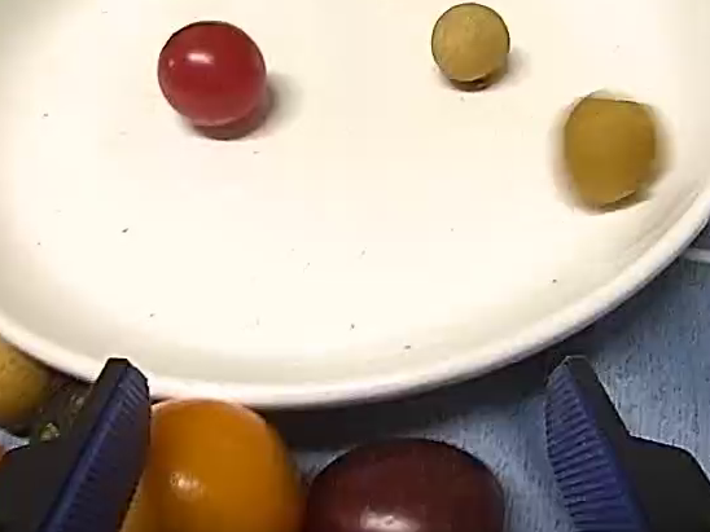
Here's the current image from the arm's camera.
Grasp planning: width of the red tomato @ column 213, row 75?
about 3.0 centimetres

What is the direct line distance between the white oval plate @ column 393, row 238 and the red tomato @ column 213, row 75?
about 6.8 centimetres

